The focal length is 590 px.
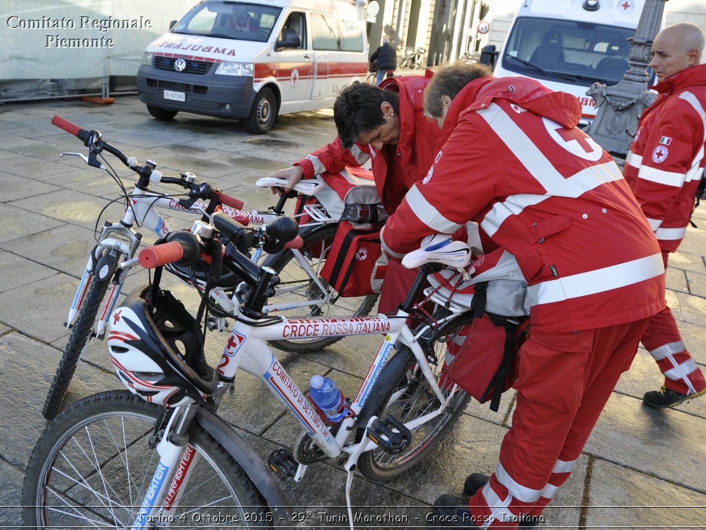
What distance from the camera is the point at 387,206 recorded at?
312 cm

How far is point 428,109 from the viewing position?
242 centimetres

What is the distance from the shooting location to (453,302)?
2375 millimetres

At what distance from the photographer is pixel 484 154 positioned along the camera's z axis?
1.95 meters

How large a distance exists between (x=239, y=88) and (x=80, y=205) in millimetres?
4029

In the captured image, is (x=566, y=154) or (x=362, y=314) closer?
(x=566, y=154)

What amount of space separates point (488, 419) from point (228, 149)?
601cm

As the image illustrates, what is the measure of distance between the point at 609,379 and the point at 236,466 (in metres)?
1.40

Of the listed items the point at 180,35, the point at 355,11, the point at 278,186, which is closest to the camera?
the point at 278,186

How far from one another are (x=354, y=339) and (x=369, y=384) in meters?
1.49

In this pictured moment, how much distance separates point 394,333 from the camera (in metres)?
2.27

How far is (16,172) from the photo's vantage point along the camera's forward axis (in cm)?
590

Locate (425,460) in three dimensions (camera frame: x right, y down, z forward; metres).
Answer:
(0.34, 0.93, 2.81)

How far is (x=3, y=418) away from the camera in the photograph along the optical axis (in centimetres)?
258

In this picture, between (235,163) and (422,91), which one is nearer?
(422,91)

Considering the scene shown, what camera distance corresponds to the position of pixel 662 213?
3.26 meters

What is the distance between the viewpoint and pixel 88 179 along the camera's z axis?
5.97 m

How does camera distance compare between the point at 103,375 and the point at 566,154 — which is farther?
the point at 103,375

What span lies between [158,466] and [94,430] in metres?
0.33

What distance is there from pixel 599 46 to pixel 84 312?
8558mm

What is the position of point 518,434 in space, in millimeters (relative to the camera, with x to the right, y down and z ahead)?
(599, 612, 2154)

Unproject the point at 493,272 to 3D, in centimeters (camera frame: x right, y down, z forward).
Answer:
(52, 3, 222)

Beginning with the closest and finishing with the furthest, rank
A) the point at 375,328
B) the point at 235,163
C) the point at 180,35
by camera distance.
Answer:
the point at 375,328 → the point at 235,163 → the point at 180,35
